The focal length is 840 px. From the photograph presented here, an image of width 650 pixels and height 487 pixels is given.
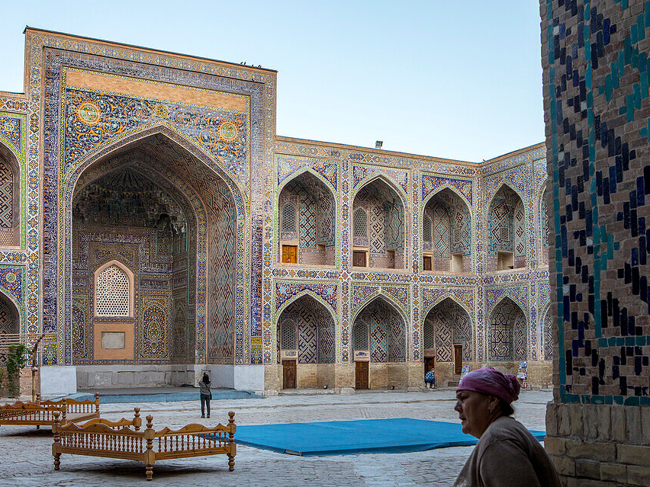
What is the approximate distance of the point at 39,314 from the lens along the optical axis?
18147mm

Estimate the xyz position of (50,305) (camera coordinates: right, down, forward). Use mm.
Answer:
(-5919, 1353, 18298)

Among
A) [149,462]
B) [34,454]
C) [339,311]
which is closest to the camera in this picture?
[149,462]

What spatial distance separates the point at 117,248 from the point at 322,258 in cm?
566

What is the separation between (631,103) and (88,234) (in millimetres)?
20642

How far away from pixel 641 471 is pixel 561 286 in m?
0.98

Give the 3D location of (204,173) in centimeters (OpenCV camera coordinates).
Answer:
(-299, -175, 2096)

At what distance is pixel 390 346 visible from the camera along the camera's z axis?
23.2 metres

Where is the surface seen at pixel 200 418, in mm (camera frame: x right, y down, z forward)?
(-2114, 2966, 14270)

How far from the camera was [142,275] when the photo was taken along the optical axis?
23.4m

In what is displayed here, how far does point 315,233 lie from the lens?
892 inches

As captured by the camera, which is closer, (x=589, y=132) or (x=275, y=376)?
(x=589, y=132)

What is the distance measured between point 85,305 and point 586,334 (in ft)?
66.3

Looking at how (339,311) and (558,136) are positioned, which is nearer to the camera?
(558,136)

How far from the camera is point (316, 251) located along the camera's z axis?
2258 cm

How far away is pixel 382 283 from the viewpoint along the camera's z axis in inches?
883

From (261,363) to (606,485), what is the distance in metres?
17.1

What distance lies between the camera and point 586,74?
3990 millimetres

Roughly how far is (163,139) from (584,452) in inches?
694

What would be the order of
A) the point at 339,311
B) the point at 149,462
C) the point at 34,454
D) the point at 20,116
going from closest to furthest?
the point at 149,462 → the point at 34,454 → the point at 20,116 → the point at 339,311

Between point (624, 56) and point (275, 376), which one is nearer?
point (624, 56)

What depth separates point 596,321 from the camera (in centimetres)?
381

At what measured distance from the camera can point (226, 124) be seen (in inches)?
820
